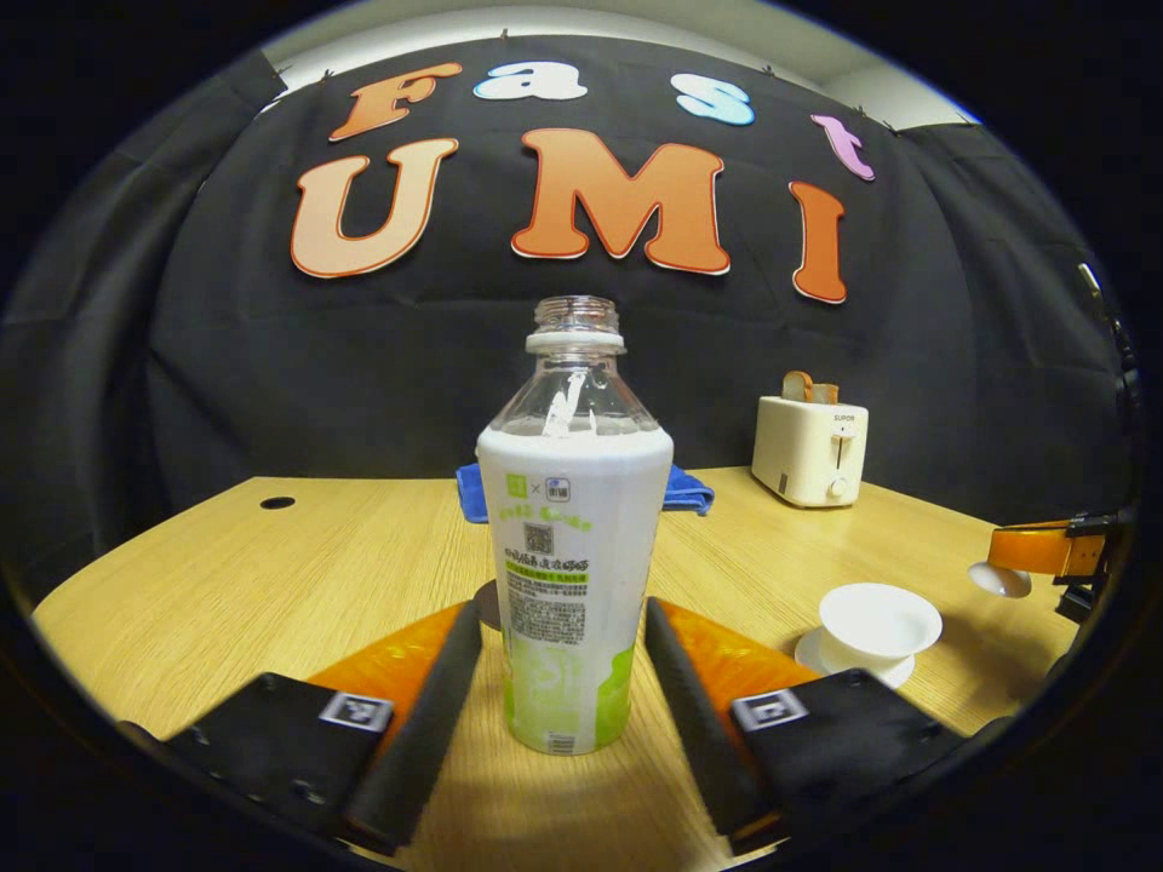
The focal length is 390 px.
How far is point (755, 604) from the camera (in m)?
0.266
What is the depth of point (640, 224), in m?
0.512
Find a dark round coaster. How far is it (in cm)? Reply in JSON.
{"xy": [487, 597], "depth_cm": 30.2}
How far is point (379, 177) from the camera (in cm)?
44.6
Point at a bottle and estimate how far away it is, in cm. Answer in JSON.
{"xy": [573, 452], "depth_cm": 9.6}
